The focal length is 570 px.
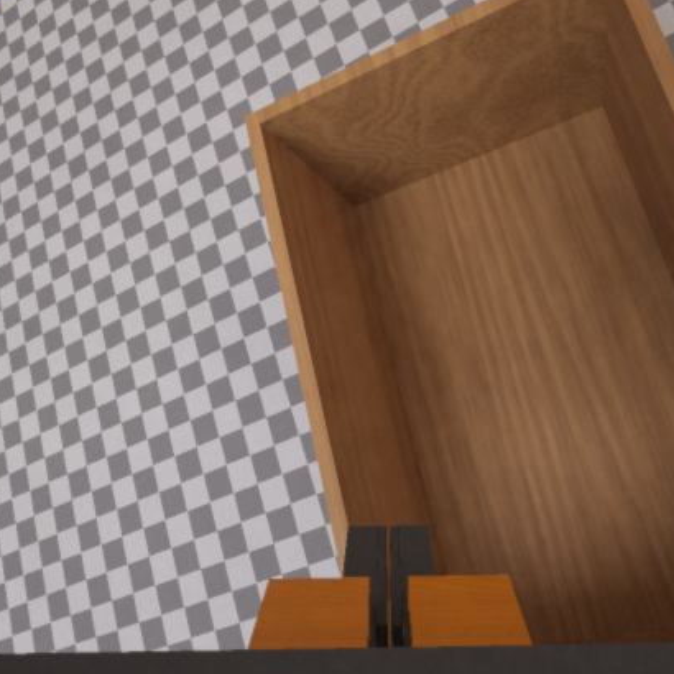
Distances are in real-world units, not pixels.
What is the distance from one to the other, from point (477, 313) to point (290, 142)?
3.97 inches

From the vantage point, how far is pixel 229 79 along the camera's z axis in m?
0.312

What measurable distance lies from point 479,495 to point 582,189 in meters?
0.130

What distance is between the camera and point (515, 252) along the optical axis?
23.2 centimetres

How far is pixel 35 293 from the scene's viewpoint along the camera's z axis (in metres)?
0.349

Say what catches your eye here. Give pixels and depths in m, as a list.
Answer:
- bin (554, 326): 0.222 m

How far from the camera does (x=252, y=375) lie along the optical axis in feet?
0.920

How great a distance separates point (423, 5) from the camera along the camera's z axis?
26.9 cm

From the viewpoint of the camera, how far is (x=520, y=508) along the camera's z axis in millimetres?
219

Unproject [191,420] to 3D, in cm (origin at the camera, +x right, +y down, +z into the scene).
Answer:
(-7.1, 4.1, 29.1)

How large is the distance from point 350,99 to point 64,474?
249 mm

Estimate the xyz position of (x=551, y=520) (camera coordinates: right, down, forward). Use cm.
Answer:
(8.2, 6.9, 21.3)

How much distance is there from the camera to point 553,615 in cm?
20.9

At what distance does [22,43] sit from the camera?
388 mm
